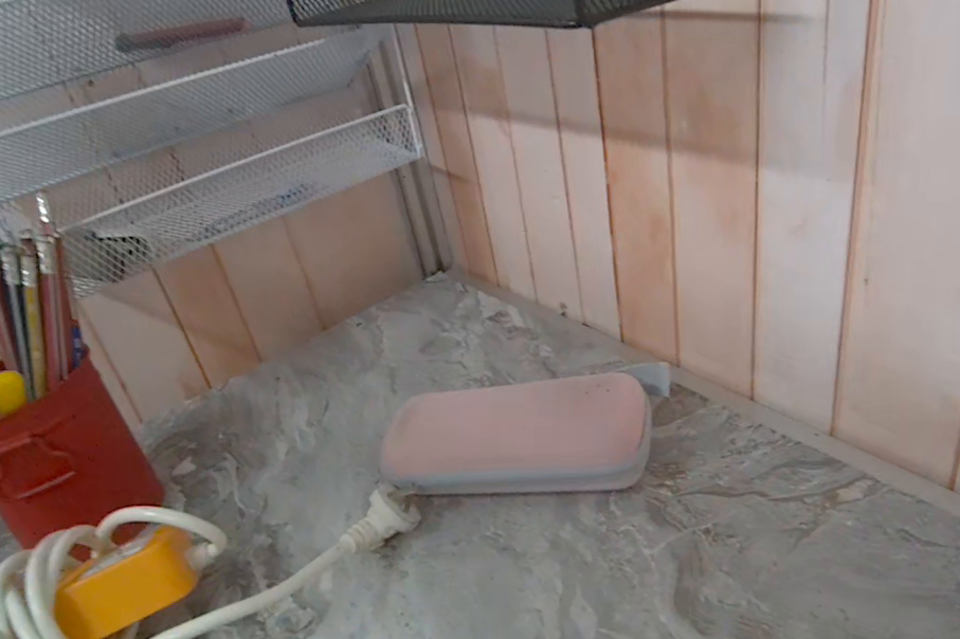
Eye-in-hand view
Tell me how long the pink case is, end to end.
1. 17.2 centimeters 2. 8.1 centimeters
1
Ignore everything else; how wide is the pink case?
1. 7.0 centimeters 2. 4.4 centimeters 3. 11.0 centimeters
1
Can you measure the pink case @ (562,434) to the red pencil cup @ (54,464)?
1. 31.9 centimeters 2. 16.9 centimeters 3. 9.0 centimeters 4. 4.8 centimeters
1
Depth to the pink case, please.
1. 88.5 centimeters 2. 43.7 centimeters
2
